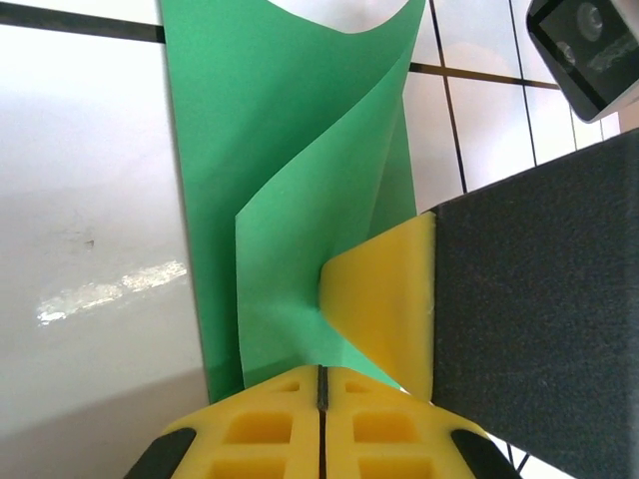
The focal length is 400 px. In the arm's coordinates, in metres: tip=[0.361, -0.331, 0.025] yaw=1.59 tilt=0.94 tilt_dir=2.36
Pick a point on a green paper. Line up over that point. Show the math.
Green paper: at (267, 82)
Going straight down, the gripper lands at: (323, 385)
Offset right in the image ≈ -0.009 m
Offset up in the image ≈ 0.079 m
Image right, in the arm's axes = (cos(yaw), sin(yaw)) = (cos(1.59), sin(1.59)) = (-0.019, 1.000)
Image up, in the arm's axes = (-sin(yaw), cos(yaw)) = (-1.000, -0.019)
Move = offset right × image right + offset up × image up = -0.009 × (-0.019, 1.000) + 0.079 × (-1.000, -0.019) = (-0.079, -0.011) m
Target = tip + move = (0.361, -0.331) + (-0.079, -0.011) = (0.282, -0.342) m
Length of the move = √((-0.079)² + (-0.011)²) = 0.080 m
Already lined up (within 0.02 m)? 0.080 ≥ 0.02, so no
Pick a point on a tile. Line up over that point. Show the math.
Tile: at (433, 157)
Going straight down, the gripper lands at: (323, 385)
Offset right in the image ≈ 0.076 m
Offset up in the image ≈ 0.079 m
Image right, in the arm's axes = (cos(yaw), sin(yaw)) = (cos(1.59), sin(1.59)) = (-0.019, 1.000)
Image up, in the arm's axes = (-sin(yaw), cos(yaw)) = (-1.000, -0.019)
Move = offset right × image right + offset up × image up = 0.076 × (-0.019, 1.000) + 0.079 × (-1.000, -0.019) = (-0.080, 0.074) m
Target = tip + move = (0.361, -0.331) + (-0.080, 0.074) = (0.281, -0.257) m
Length of the move = √((-0.080)² + 0.074²) = 0.109 m
Already lined up (within 0.02 m)? 0.109 ≥ 0.02, so no
